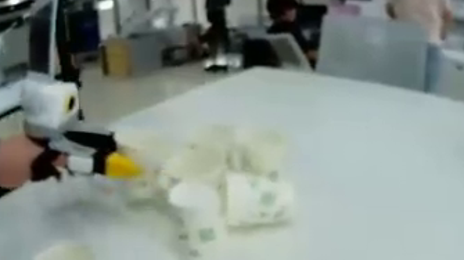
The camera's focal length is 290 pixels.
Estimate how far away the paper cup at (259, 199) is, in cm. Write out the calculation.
True size ~ 6.0 cm
Edges: (259, 176), (259, 224)
Apparent size = 224 - 176 = 48 px
Depth = focal length * true size / apparent size = 290 * 6.0 / 48 = 36.2 cm
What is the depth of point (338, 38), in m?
1.086
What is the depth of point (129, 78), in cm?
498.1
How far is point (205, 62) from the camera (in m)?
5.379
